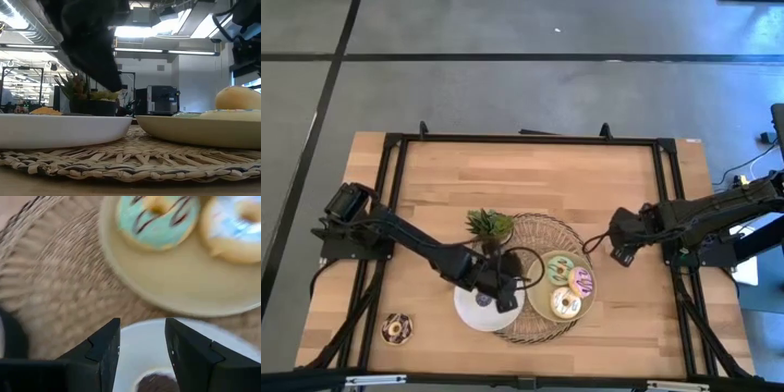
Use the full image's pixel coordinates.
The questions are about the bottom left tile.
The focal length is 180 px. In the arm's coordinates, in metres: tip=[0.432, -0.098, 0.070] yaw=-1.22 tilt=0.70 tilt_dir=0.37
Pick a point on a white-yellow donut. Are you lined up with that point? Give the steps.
White-yellow donut: pixel (248, 220)
Where the gripper would land if lowered straight down: (135, 337)
Error right in the image ≈ 0.111 m
Error up in the image ≈ 0.106 m
Image right, in the arm's axes = (cos(yaw), sin(yaw)) = (cos(-1.22), sin(-1.22)) = (0.344, -0.939)
Image up, in the arm's axes = (-sin(yaw), cos(yaw)) = (0.939, 0.344)
Move = error right · image right + error up · image up = 0.111 · (0.344, -0.939) + 0.106 · (0.939, 0.344) = (0.138, -0.068) m
New position = tip + move = (0.432, -0.098) + (0.138, -0.068) = (0.570, -0.166) m
Distance to move = √(0.138² + (-0.068)²) = 0.154 m
Lined up (within 0.02 m)? 0.154 ≥ 0.02, so no
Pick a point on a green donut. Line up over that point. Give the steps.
Green donut: pixel (157, 215)
Where the gripper would land if lowered straight down: (135, 337)
Error right in the image ≈ 0.024 m
Error up in the image ≈ 0.113 m
Image right, in the arm's axes = (cos(yaw), sin(yaw)) = (cos(-1.22), sin(-1.22)) = (0.344, -0.939)
Image up, in the arm's axes = (-sin(yaw), cos(yaw)) = (0.939, 0.344)
Move = error right · image right + error up · image up = 0.024 · (0.344, -0.939) + 0.113 · (0.939, 0.344) = (0.114, 0.016) m
New position = tip + move = (0.432, -0.098) + (0.114, 0.016) = (0.546, -0.082) m
Distance to move = √(0.114² + 0.016²) = 0.115 m
Lined up to begin with (within 0.02 m)? 0.115 ≥ 0.02, so no
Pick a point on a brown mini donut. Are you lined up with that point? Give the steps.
Brown mini donut: pixel (156, 382)
Where the gripper would land if lowered straight down: (135, 337)
Error right in the image ≈ 0.018 m
Error up in the image ≈ -0.038 m
Image right, in the arm's axes = (cos(yaw), sin(yaw)) = (cos(-1.22), sin(-1.22)) = (0.344, -0.939)
Image up, in the arm's axes = (-sin(yaw), cos(yaw)) = (0.939, 0.344)
Move = error right · image right + error up · image up = 0.018 · (0.344, -0.939) + (-0.038) · (0.939, 0.344) = (-0.029, -0.030) m
New position = tip + move = (0.432, -0.098) + (-0.029, -0.030) = (0.403, -0.128) m
Distance to move = √((-0.029)² + (-0.030)²) = 0.042 m
Lined up (within 0.02 m)? 0.042 ≥ 0.02, so no
